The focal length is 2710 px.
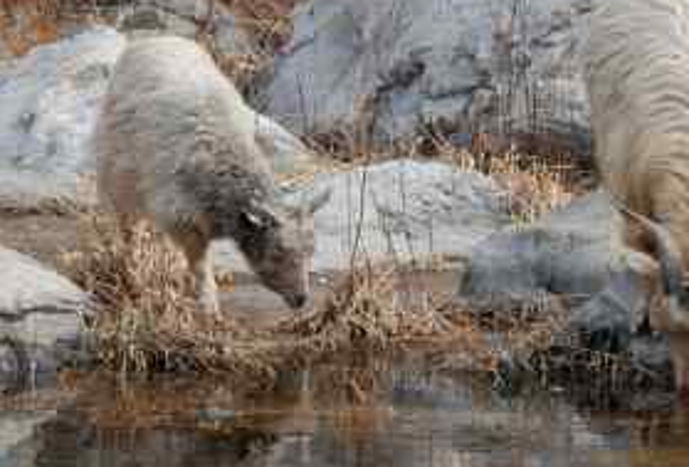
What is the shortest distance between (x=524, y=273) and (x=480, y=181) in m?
1.88

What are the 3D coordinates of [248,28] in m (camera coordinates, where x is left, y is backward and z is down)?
(0.60, -17.01, -1.28)

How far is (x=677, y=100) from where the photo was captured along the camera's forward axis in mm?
9966

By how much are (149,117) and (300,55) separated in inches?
200

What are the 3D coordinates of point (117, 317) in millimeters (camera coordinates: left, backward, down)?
(841, -10049, 311)

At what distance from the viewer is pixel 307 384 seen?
31.8ft

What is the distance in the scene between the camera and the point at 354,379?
973cm

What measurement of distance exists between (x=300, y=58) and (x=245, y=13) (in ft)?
6.90

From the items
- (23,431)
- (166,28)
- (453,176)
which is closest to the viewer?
(23,431)

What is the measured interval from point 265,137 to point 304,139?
4.05 feet

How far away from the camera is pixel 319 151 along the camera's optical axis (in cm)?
1427

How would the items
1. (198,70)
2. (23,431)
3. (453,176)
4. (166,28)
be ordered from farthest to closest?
(166,28) > (453,176) > (198,70) > (23,431)

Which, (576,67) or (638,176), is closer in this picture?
(638,176)

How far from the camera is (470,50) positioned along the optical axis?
14290 millimetres

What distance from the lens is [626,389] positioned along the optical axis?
974cm

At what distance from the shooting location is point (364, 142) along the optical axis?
13922mm

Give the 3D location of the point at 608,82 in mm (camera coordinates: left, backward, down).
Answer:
(-1018, -10479, -580)

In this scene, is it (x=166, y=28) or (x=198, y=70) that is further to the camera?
(x=166, y=28)

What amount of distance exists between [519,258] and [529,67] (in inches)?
132

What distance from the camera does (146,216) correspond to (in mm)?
10306

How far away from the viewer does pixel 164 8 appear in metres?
17.0

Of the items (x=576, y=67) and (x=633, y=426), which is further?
(x=576, y=67)

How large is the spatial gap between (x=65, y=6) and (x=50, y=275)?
726cm
